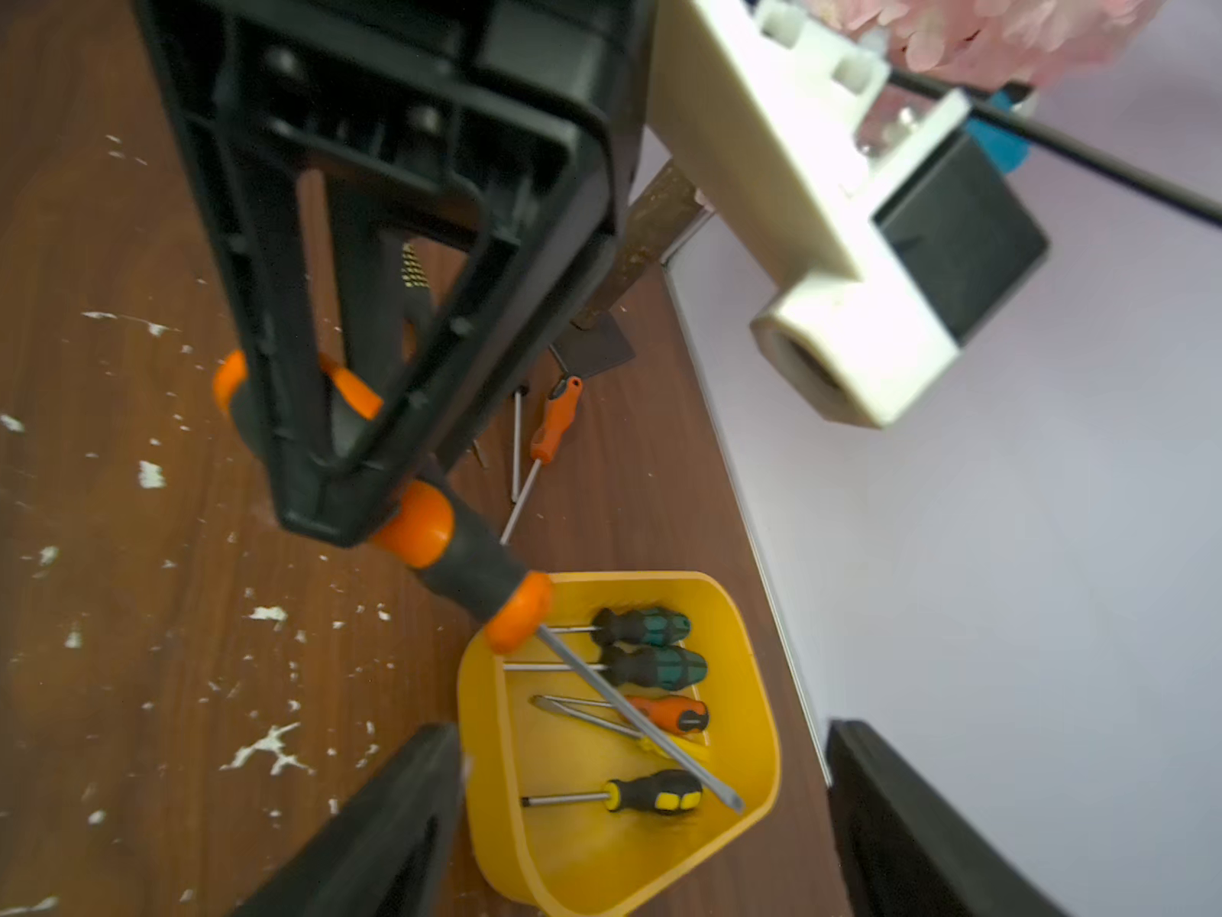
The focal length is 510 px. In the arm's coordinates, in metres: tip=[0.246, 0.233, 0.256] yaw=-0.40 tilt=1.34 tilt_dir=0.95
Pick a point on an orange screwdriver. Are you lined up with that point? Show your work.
Orange screwdriver: at (561, 403)
Where the gripper would land if it went straight down: (250, 902)
Offset right in the image ≈ 0.093 m
Offset up in the image ≈ 0.358 m
Image right, in the arm's axes = (cos(yaw), sin(yaw)) = (cos(-0.40), sin(-0.40)) = (0.921, -0.389)
Image up, in the arm's axes = (-sin(yaw), cos(yaw)) = (0.389, 0.921)
Move = offset right · image right + offset up · image up = 0.093 · (0.921, -0.389) + 0.358 · (0.389, 0.921) = (0.225, 0.294) m
Goal = tip + move = (0.246, 0.233) + (0.225, 0.294) = (0.471, 0.527) m
Length of the move = √(0.225² + 0.294²) = 0.370 m
Lined up (within 0.02 m)? 0.370 ≥ 0.02, so no
